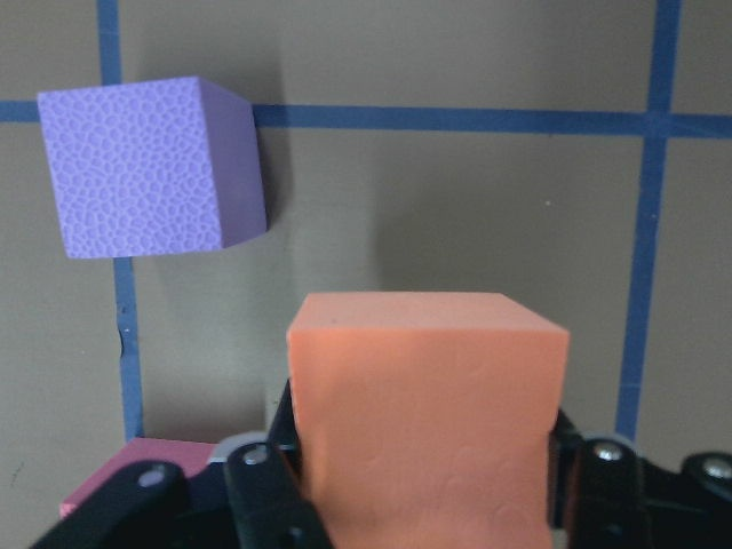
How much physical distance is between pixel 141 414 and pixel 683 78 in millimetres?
295

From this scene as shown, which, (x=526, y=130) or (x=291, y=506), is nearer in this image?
(x=291, y=506)

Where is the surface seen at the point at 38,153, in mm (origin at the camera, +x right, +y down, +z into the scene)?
(-159, -56, 251)

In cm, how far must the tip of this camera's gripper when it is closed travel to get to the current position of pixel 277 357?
11.7

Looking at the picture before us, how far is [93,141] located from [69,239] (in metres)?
0.035

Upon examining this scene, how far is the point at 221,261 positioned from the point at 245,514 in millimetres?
181

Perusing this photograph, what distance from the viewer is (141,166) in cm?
17.5

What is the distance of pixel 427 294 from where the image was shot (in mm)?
169

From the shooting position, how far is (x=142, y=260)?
0.842ft

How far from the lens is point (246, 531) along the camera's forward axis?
0.265ft

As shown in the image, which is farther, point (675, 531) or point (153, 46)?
point (153, 46)

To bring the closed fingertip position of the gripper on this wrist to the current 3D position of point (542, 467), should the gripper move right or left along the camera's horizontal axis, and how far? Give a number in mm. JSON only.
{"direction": "right", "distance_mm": 27}

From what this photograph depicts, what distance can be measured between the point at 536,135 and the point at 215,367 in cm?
18.5

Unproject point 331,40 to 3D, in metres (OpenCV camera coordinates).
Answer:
(-0.019, -0.100, 0.231)

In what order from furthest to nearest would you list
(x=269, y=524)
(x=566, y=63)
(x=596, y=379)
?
1. (x=596, y=379)
2. (x=566, y=63)
3. (x=269, y=524)

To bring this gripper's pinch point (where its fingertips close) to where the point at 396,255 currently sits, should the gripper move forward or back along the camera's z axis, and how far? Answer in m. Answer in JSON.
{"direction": "forward", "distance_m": 0.087}

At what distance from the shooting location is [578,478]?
0.328 feet

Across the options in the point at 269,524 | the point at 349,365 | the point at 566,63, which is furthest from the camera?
the point at 566,63

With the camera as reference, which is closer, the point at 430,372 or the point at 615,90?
the point at 430,372

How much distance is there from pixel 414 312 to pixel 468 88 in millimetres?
133

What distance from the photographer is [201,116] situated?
170 millimetres

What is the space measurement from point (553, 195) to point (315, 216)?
0.349 feet

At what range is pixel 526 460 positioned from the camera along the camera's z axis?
0.393 ft

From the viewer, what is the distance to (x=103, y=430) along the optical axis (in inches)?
10.84

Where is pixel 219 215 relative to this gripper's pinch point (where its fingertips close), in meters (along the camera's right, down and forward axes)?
(-0.063, -0.057, 0.017)

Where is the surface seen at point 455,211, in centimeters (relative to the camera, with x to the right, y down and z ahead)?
(3.6, -2.8, 24.0)

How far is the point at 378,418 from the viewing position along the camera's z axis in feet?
0.386
